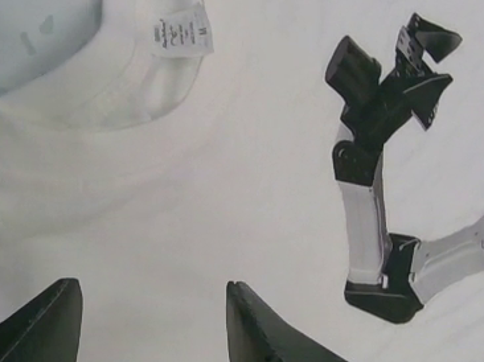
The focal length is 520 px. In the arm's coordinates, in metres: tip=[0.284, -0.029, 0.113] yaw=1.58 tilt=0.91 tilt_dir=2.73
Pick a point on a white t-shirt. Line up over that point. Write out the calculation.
White t-shirt: at (152, 180)
Where the gripper would land: (56, 248)
Error right in the image ≈ 0.049 m
Error up in the image ≈ 0.033 m
Image right, in the arm's axes = (cos(yaw), sin(yaw)) = (cos(1.58), sin(1.58)) = (-0.009, 1.000)
Image up, in the arm's axes = (-sin(yaw), cos(yaw)) = (-1.000, -0.009)
Move = error right * image right + error up * image up = 0.049 * (-0.009, 1.000) + 0.033 * (-1.000, -0.009) = (-0.033, 0.049) m
New position = tip + move = (0.284, -0.029) + (-0.033, 0.049) = (0.251, 0.020) m
Distance to move = sqrt((-0.033)^2 + 0.049^2) = 0.059 m
Already lined up (within 0.02 m)? 0.059 >= 0.02, so no
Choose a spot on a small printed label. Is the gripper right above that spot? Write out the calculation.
Small printed label: at (181, 32)
Where the gripper would land: (56, 248)
Error right in the image ≈ 0.065 m
Error up in the image ≈ 0.108 m
Image right, in the arm's axes = (cos(yaw), sin(yaw)) = (cos(1.58), sin(1.58)) = (-0.009, 1.000)
Image up, in the arm's axes = (-sin(yaw), cos(yaw)) = (-1.000, -0.009)
Move = error right * image right + error up * image up = 0.065 * (-0.009, 1.000) + 0.108 * (-1.000, -0.009) = (-0.109, 0.064) m
New position = tip + move = (0.284, -0.029) + (-0.109, 0.064) = (0.175, 0.035) m
Distance to move = sqrt((-0.109)^2 + 0.064^2) = 0.126 m
Lined up (within 0.02 m)? 0.126 >= 0.02, so no
